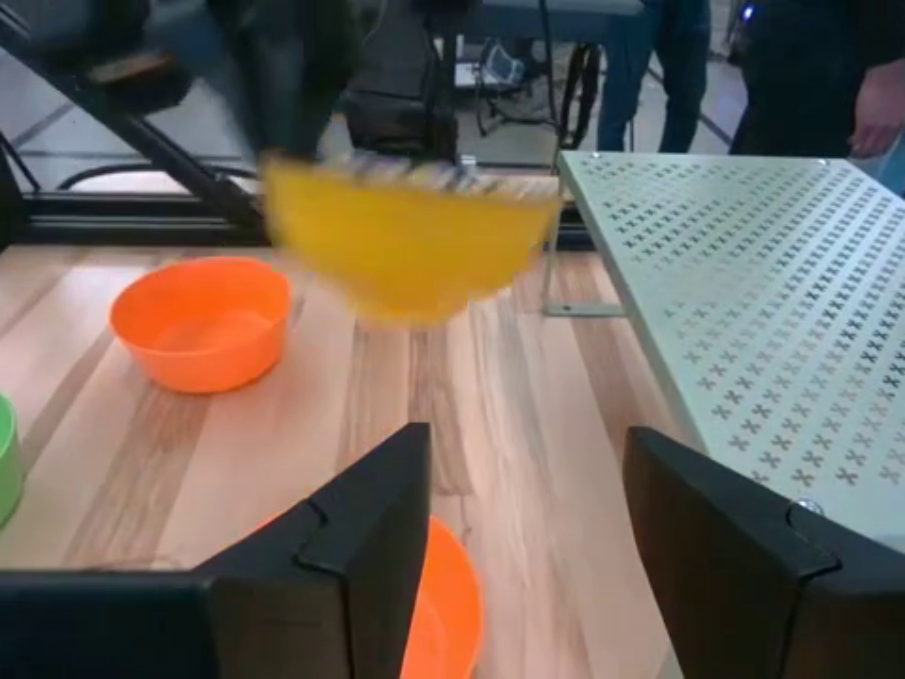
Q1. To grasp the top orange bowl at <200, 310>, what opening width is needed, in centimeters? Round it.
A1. 11 cm wide.

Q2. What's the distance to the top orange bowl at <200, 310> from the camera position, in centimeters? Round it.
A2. It's 47 cm away.

